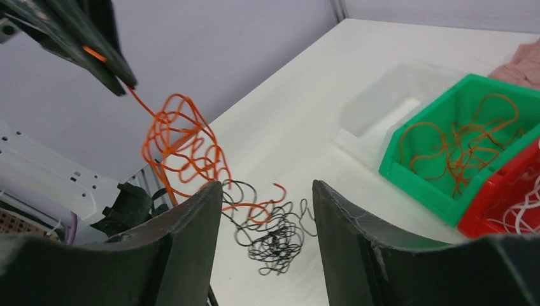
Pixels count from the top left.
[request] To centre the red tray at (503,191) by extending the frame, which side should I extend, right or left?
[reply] right
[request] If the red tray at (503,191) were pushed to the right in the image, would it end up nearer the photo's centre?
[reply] no
